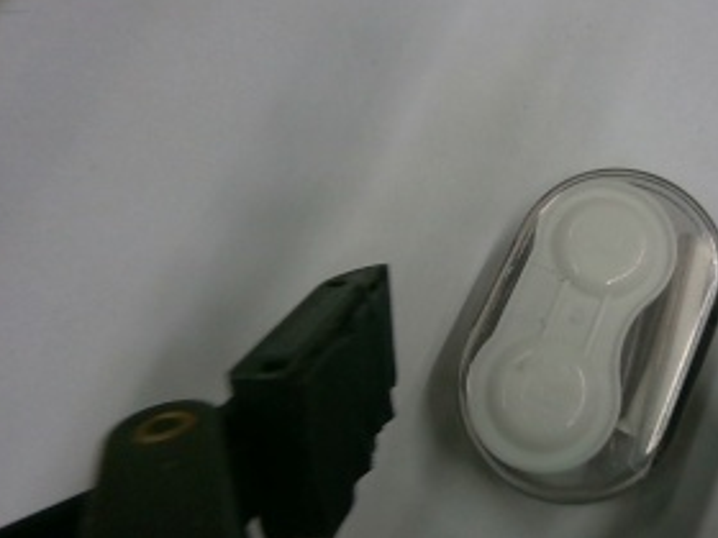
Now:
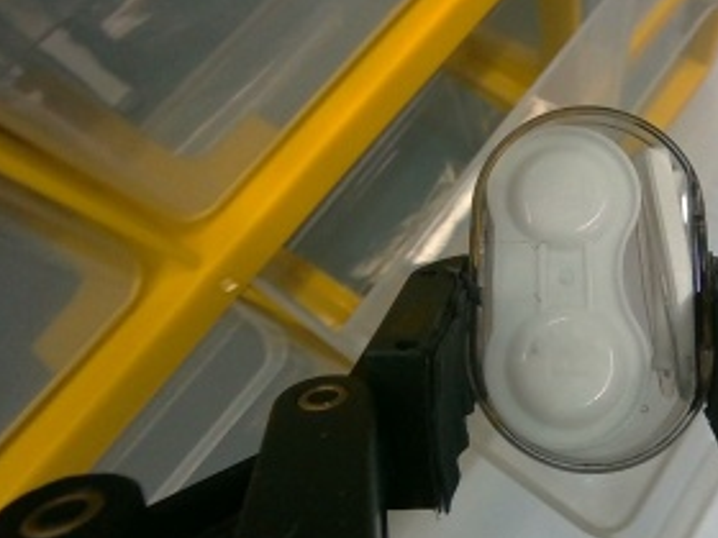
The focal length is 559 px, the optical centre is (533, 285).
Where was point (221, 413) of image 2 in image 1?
out of view
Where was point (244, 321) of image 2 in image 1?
out of view
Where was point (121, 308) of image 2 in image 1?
out of view
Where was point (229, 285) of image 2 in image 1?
out of view
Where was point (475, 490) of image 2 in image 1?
out of view
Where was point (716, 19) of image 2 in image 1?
out of view
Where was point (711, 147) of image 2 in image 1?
out of view
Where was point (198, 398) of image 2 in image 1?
out of view
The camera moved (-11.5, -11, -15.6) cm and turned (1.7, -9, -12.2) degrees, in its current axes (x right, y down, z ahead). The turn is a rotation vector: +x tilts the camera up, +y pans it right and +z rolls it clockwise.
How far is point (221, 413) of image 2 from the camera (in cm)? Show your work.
Match in image 1: out of view, so can't triangulate
Depth by eye ~ 11.6 cm
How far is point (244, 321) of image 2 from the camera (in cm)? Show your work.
Match in image 1: out of view, so can't triangulate
Depth by eye ~ 11.4 cm
